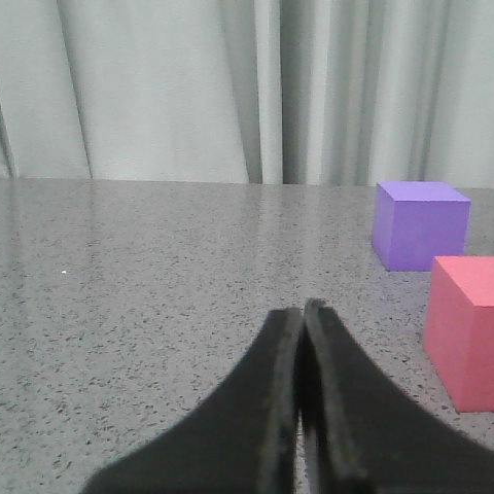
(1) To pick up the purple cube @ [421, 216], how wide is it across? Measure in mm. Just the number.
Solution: 80
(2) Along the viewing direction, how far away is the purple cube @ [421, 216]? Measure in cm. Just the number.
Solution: 39.4
